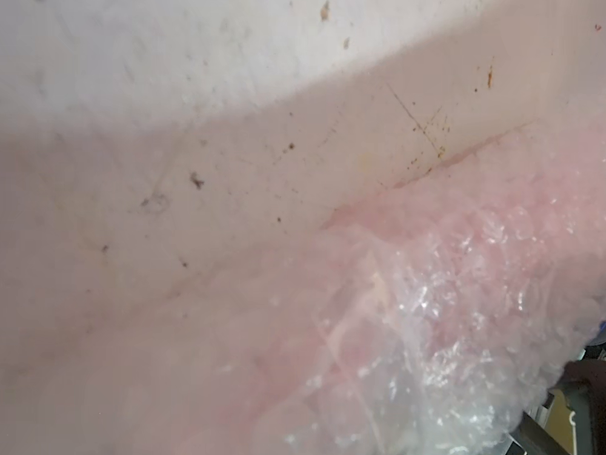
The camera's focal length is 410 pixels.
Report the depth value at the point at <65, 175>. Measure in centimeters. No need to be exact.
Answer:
About 8 cm
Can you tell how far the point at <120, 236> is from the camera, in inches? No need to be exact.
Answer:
About 4 in
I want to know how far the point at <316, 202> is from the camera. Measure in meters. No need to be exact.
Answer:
About 0.12 m
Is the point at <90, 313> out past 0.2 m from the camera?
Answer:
No
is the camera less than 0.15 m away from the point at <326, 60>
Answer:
Yes
